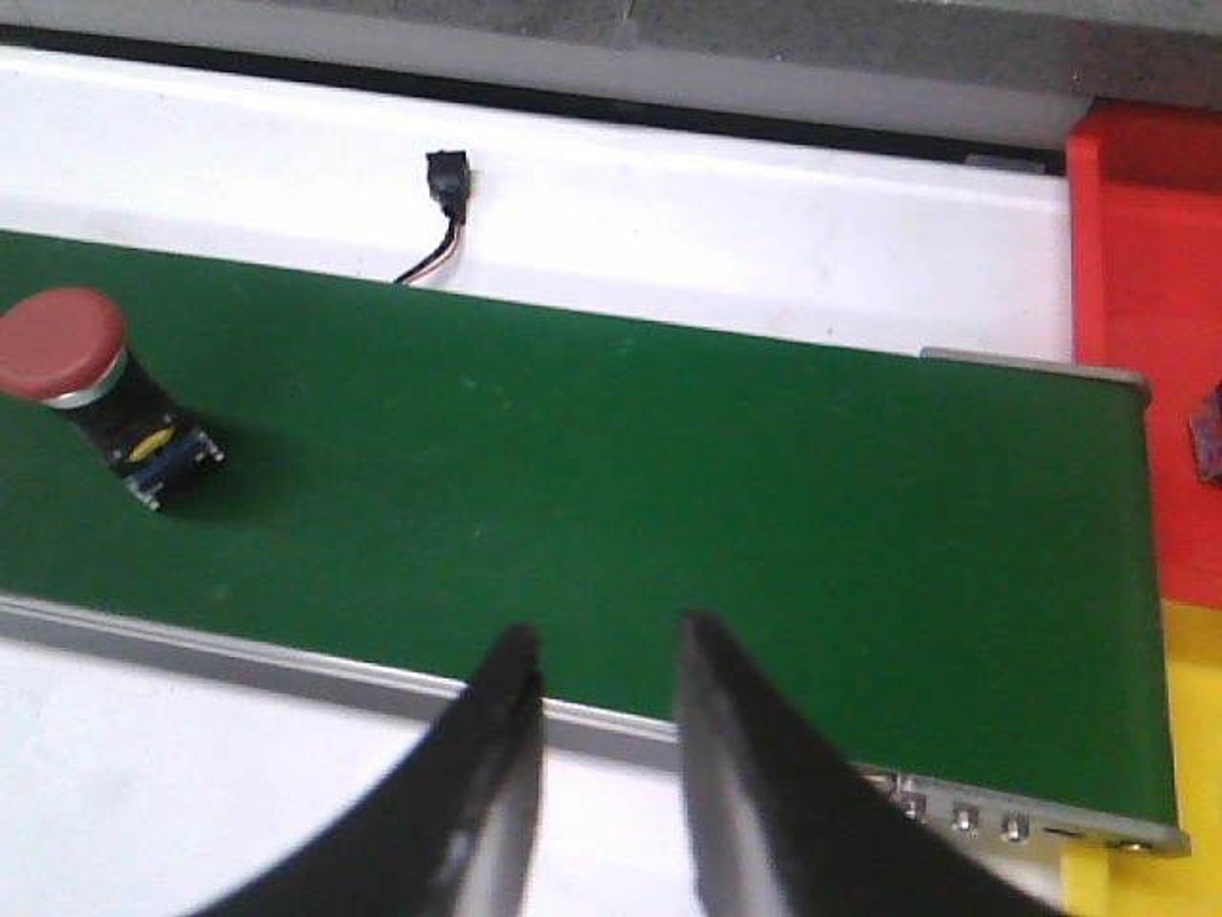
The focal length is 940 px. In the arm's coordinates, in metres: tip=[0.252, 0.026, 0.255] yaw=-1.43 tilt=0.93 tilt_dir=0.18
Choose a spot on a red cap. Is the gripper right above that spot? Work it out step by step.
Red cap: at (62, 335)
Spot straight below the gripper: (665, 892)
Gap right in the picture ≈ -0.162 m
Gap up in the picture ≈ 0.135 m
Picture right, in the arm's axes = (cos(yaw), sin(yaw)) = (cos(-1.43), sin(-1.43)) = (0.140, -0.990)
Picture up, in the arm's axes = (-sin(yaw), cos(yaw)) = (0.990, 0.140)
Move = gap right * picture right + gap up * picture up = -0.162 * (0.140, -0.990) + 0.135 * (0.990, 0.140) = (0.111, 0.179) m
New position = tip + move = (0.252, 0.026) + (0.111, 0.179) = (0.363, 0.205) m
Length of the move = sqrt(0.111^2 + 0.179^2) = 0.211 m
Lined up (within 0.02 m)? 0.211 >= 0.02, so no
